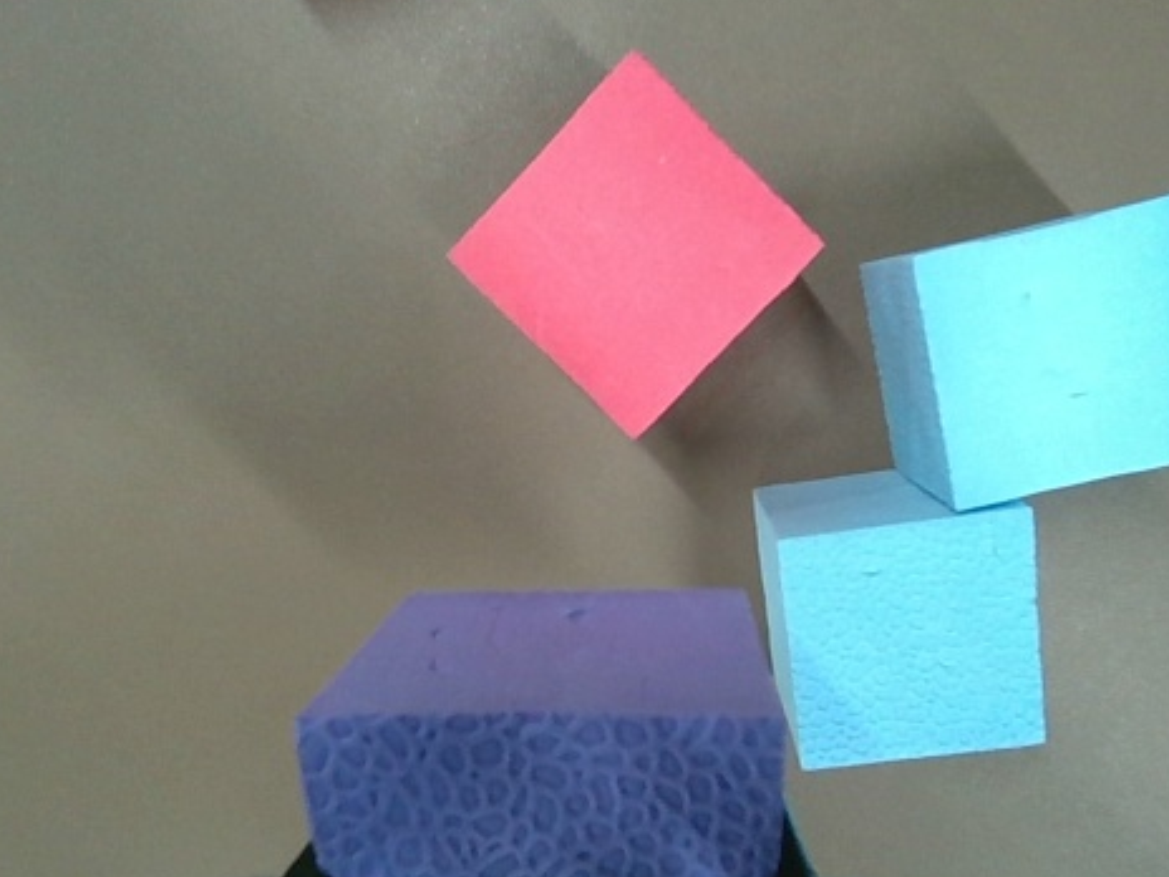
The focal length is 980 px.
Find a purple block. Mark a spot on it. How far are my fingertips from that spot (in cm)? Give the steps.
Where the fingertips would meet: pixel (563, 866), depth: about 16.4 cm
Purple block: pixel (547, 802), depth: about 12.1 cm
Forward = object depth - fingertip depth = 12.1 - 16.4 = -4.3 cm
Right of the fingertips: about 0.1 cm
Down from the fingertips: about -2.4 cm
Distance = sqrt(forward^2 + right^2 + down^2) = sqrt((-4.3)^2 + 0.1^2 + (-2.4)^2) = 4.9 cm
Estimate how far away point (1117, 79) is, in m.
0.262
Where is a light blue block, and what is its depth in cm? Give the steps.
Location: (1039, 354)
Opposite edges: (1020, 233), (1074, 482)
Apparent size = sqrt((1074 - 1020)^2 + (482 - 233)^2) = 255 px
Actual size: about 5.8 cm
Depth = focal length * actual size / apparent size = 980 * 5.8 / 255 = 22.3 cm
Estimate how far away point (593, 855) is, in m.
0.122
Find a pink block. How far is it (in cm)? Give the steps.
Location: (636, 245)
Opposite edges: (539, 343), (729, 149)
Apparent size = sqrt((729 - 539)^2 + (343 - 149)^2) = 272 px
Actual size: about 6.0 cm
Depth = focal length * actual size / apparent size = 980 * 6.0 / 272 = 21.6 cm
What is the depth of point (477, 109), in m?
0.271
